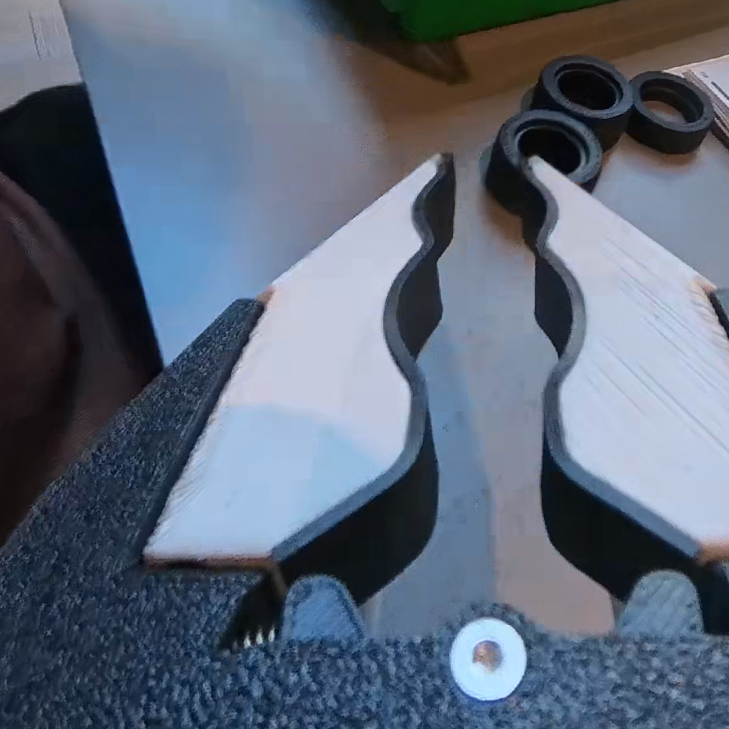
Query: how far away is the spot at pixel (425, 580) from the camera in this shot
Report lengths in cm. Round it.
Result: approximately 19 cm
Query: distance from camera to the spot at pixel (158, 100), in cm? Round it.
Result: approximately 27 cm
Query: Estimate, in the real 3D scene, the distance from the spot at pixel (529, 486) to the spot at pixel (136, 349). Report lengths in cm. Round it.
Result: approximately 14 cm
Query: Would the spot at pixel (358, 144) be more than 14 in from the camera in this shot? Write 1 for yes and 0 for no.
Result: 0
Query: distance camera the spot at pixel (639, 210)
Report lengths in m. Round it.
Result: approximately 0.25 m
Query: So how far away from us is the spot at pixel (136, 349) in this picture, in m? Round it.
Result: approximately 0.26 m
